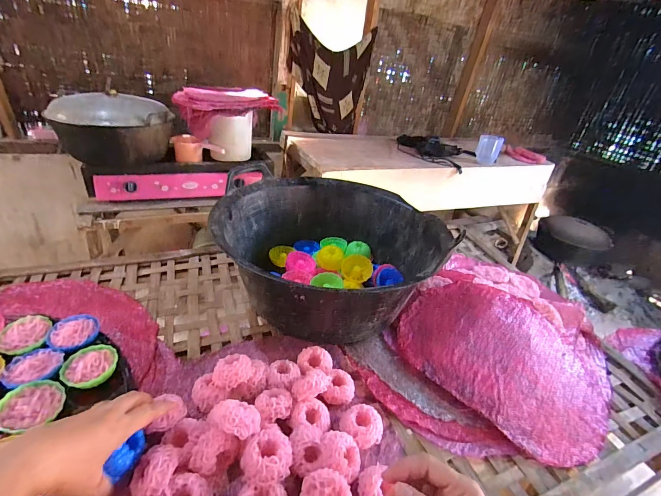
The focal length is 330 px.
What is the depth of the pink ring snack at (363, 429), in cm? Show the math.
Edges: (361, 403), (361, 449)
True span ≈ 5.9 cm
Span in the image = 449 - 403 = 46 px
Distance from the camera = focal length * true span / span in the image = 330 * 5.9 / 46 = 42.3 cm
